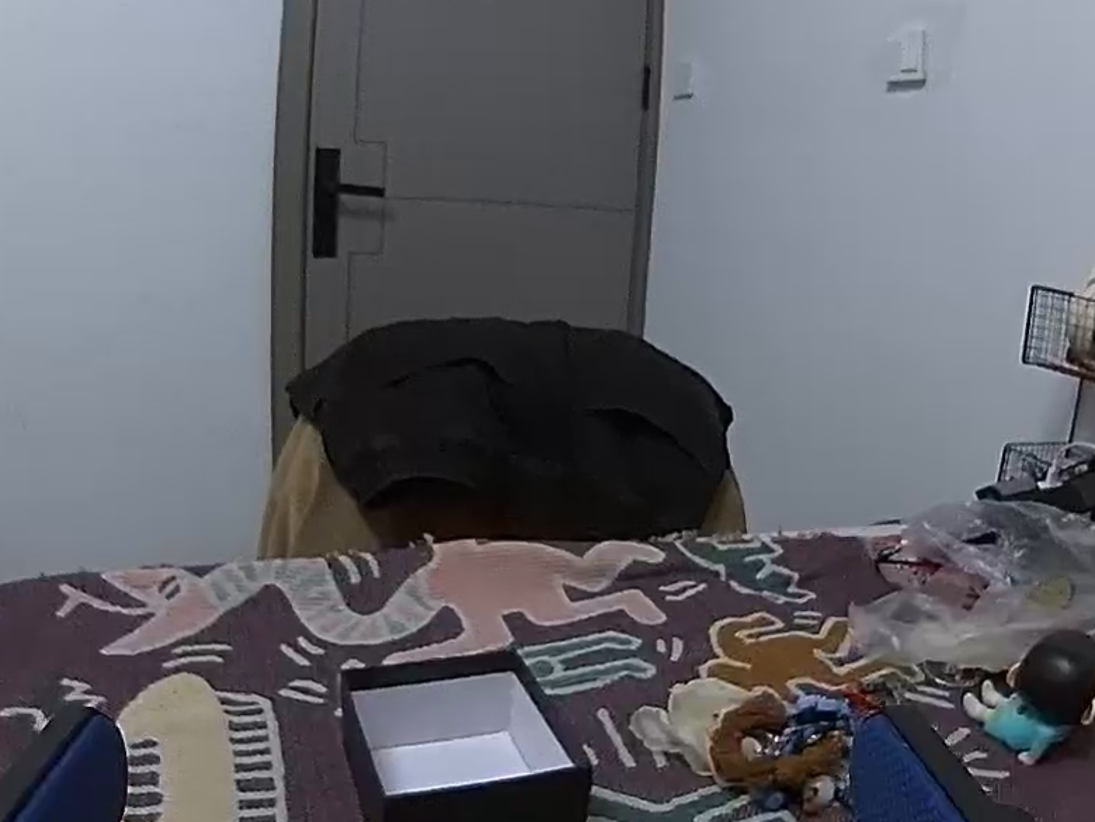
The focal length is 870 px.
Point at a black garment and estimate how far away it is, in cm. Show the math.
Location: (534, 427)
Endpoints: (298, 413), (725, 442)
Span in pixels = √((725 − 298)² + (442 − 413)²) = 428 px
Actual span ≈ 47.7 cm
Distance = focal length × actual span / span in pixels = 870 × 47.7 / 428 = 97.0 cm
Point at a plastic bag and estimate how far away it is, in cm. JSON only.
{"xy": [979, 561], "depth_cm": 62.0}
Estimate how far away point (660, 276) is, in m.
2.01
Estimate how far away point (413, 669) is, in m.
0.48
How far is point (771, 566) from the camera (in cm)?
75.6
